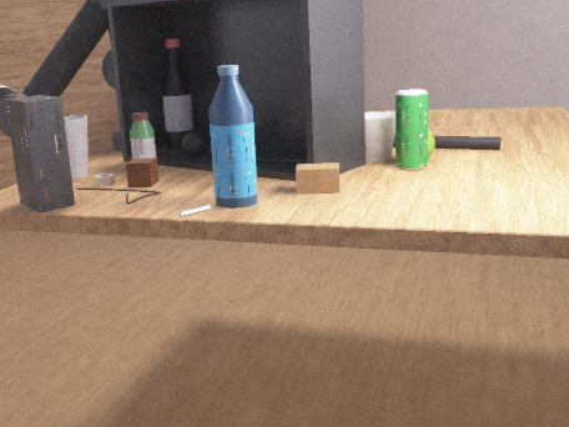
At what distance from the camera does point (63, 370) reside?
204.9 centimetres

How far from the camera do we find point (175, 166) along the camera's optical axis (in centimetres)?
133.9

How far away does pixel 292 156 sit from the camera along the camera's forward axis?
1.270 m

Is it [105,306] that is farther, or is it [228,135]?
[105,306]

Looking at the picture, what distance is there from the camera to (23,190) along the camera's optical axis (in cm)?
108.7

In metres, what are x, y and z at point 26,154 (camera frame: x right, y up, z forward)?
(-0.403, 0.093, 1.035)

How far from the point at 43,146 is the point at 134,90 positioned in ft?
1.373

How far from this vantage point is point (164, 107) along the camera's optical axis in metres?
1.439

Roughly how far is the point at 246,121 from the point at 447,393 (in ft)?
3.871

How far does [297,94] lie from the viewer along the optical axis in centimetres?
132.4

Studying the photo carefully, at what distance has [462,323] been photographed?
229.1 cm

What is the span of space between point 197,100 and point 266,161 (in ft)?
1.001

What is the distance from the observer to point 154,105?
146.3 cm

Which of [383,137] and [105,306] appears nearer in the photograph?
[383,137]

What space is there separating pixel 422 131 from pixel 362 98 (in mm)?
125

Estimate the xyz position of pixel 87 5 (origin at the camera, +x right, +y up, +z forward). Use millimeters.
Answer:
(-435, 462, 1472)
